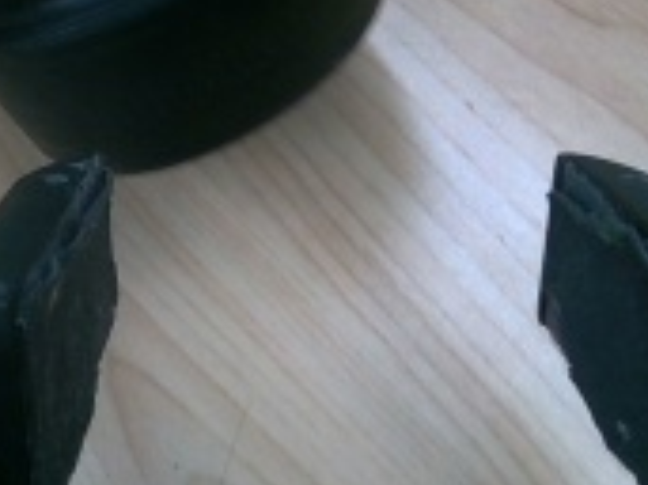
Depth estimate for the spot at pixel 267,206, please.
1. 10 cm 2. 18 cm
Answer:
2. 18 cm
Depth estimate for the spot at pixel 612,81, please.
1. 11 cm 2. 7 cm 3. 4 cm 4. 18 cm
Answer:
4. 18 cm
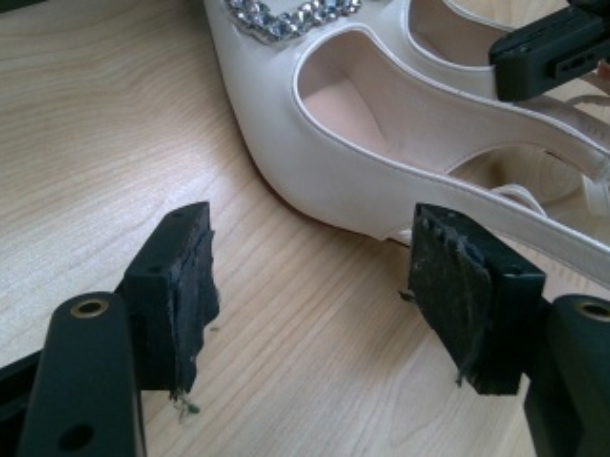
Depth estimate for the spot at pixel 454,158, please.
1. 28 cm 2. 19 cm
Answer:
2. 19 cm
Depth estimate for the spot at pixel 447,37, please.
1. 14 cm 2. 48 cm 3. 26 cm
Answer:
3. 26 cm
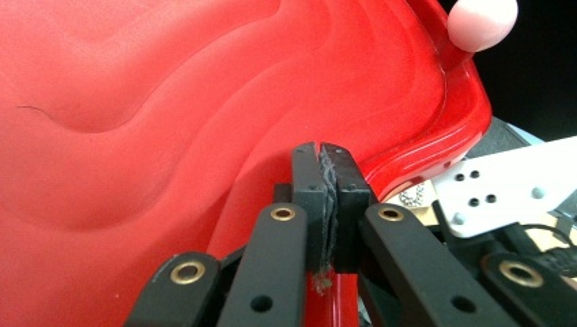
Depth estimate for the spot at pixel 64,202, please.
1. 7 cm 2. 13 cm 3. 49 cm 4. 25 cm
Answer:
2. 13 cm
Depth estimate for the spot at pixel 365,259, please.
1. 16 cm 2. 8 cm
Answer:
2. 8 cm
